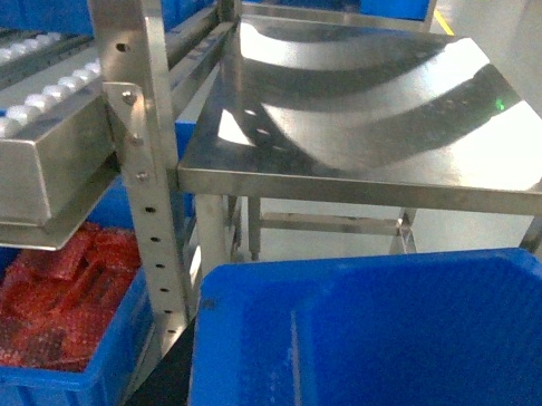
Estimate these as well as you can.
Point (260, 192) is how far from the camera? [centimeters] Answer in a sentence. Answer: Looking through the camera, point (260, 192) is about 56.4 centimeters away.
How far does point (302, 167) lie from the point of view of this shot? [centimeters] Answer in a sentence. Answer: From the viewpoint of this photo, point (302, 167) is 56.3 centimeters away.
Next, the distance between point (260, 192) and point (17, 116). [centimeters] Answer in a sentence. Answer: The Euclidean distance from point (260, 192) to point (17, 116) measures 26.8 centimeters.
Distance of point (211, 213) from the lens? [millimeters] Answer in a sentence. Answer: The estimated depth of point (211, 213) from the camera is 601 millimeters.
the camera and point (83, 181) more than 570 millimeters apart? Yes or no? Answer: no
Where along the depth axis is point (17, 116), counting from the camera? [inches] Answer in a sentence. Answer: Seen from the camera, point (17, 116) lies at a depth of 15.8 inches.
